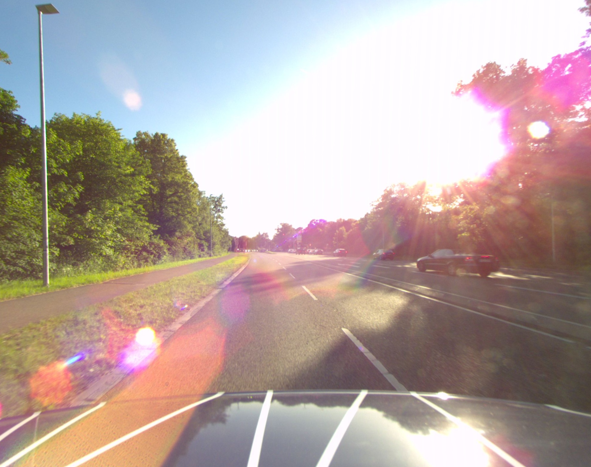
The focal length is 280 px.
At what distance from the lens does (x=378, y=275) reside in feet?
50.4

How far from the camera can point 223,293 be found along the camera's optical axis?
1032cm

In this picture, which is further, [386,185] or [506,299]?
[386,185]

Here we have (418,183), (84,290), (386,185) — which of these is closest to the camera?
(84,290)

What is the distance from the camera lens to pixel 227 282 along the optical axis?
13880 millimetres

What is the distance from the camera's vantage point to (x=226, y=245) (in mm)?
73309

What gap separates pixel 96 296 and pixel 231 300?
5.11 m

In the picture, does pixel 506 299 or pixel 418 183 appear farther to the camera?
pixel 418 183

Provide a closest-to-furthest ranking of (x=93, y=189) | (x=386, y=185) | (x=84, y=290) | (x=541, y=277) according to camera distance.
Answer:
1. (x=84, y=290)
2. (x=541, y=277)
3. (x=93, y=189)
4. (x=386, y=185)

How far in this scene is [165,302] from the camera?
8.45 metres

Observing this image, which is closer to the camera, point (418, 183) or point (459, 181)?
point (459, 181)

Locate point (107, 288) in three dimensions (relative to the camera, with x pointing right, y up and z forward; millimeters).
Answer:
(-8133, -2335, 11139)

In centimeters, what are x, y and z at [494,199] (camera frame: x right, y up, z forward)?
(1815, 305, 2799)

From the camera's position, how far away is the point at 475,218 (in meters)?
32.1

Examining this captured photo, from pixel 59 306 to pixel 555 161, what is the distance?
25456 millimetres

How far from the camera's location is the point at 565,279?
46.4 ft

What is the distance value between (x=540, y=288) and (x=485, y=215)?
68.5ft

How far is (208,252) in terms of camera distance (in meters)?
42.4

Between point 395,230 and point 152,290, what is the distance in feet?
159

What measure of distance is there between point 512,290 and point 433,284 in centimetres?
237

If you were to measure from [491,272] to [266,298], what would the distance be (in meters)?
9.23

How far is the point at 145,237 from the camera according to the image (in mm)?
21638

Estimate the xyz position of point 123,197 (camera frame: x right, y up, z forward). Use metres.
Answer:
(-12.54, 2.56, 19.29)
